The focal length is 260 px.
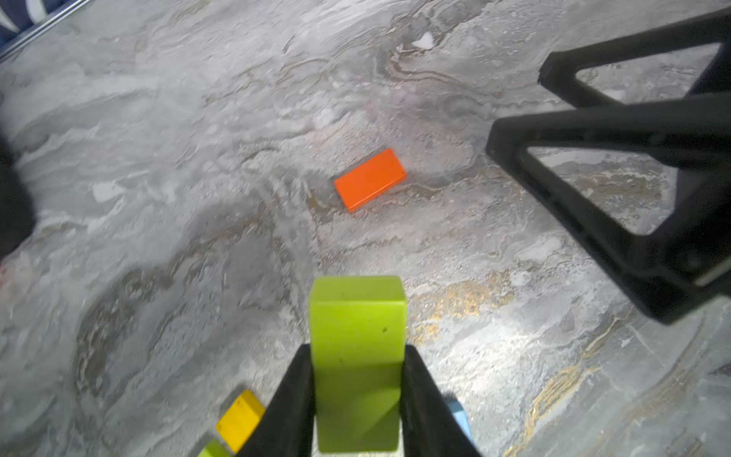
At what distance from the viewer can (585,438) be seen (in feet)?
0.625

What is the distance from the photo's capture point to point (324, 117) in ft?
0.834

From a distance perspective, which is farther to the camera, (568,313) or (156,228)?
(156,228)

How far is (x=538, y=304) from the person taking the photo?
0.686 ft

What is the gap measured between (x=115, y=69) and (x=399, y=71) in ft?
1.036

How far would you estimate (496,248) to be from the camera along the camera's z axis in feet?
0.717

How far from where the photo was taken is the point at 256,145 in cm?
25.5

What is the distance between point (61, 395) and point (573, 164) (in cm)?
49.4

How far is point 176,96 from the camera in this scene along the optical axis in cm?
27.3

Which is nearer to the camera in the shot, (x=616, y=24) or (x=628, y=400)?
(x=628, y=400)

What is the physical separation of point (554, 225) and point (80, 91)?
19.77 inches

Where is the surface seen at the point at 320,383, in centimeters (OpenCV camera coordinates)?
(-1.3, 5.0, 8.1)

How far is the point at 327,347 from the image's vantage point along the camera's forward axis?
0.079 m

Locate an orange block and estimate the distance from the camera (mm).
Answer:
[370,178], 224 mm

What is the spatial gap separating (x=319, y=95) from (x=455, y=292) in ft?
0.712

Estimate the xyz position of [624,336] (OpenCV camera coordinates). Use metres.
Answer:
(0.207, 0.088, 0.200)

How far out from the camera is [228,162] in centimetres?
25.4

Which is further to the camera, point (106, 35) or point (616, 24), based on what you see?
point (106, 35)

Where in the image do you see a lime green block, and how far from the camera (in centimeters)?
(358,357), 7.9 centimeters
